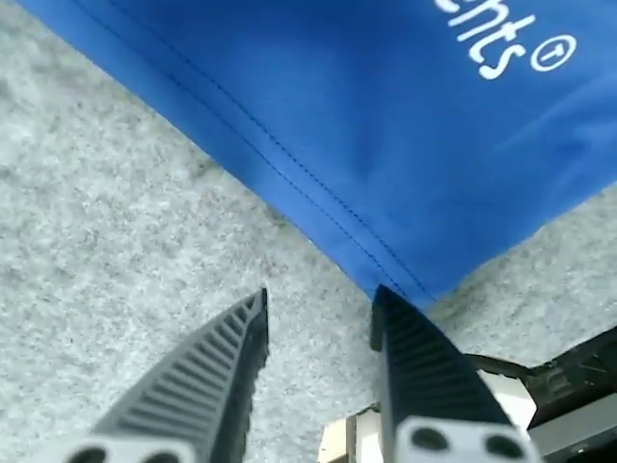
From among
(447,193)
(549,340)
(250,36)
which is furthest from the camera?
(549,340)

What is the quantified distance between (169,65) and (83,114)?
29mm

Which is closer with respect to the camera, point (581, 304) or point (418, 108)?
point (418, 108)

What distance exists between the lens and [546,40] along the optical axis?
128 millimetres

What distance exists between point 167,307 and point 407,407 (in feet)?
0.38

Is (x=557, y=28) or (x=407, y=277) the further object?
(x=407, y=277)

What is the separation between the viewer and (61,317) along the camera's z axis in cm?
17.4

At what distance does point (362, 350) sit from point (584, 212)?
109 mm

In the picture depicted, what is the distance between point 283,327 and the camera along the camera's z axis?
7.48 inches

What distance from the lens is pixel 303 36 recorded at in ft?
0.39

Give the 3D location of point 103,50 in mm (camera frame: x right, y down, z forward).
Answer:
(-50, -45, 112)

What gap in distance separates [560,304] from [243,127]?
0.574 ft

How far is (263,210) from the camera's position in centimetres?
15.5

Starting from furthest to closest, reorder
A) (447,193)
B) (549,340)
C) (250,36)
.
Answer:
(549,340) > (447,193) > (250,36)

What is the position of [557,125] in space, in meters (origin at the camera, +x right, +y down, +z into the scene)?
(0.088, -0.035, 0.149)

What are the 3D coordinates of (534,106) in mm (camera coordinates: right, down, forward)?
(77, -40, 143)

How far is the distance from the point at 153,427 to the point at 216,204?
8.4cm

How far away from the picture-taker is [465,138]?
146mm

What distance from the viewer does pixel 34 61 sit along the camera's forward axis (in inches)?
4.49

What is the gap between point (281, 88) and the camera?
4.96 inches

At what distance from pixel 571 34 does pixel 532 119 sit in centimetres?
2.8

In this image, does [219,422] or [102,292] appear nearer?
[219,422]

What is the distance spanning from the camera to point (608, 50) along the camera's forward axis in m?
0.13
